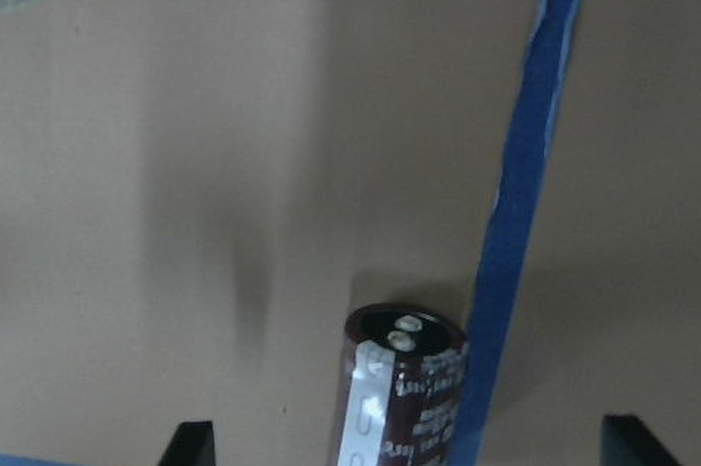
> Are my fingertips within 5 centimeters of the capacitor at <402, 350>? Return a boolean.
true
